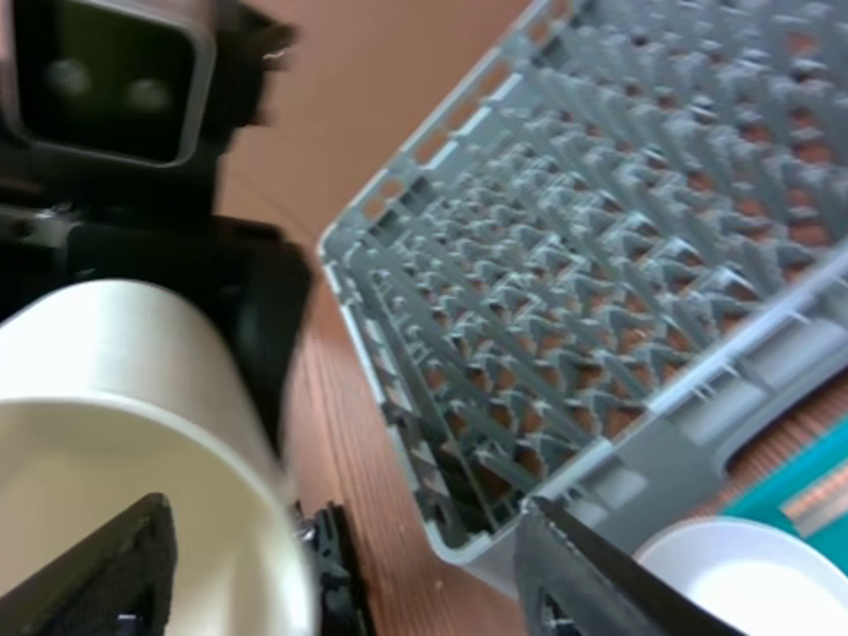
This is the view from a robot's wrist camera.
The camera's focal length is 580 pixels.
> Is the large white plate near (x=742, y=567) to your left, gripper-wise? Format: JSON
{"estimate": false}
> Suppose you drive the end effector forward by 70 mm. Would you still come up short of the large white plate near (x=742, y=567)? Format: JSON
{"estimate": true}
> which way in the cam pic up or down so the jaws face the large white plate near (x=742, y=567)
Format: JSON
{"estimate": "down"}
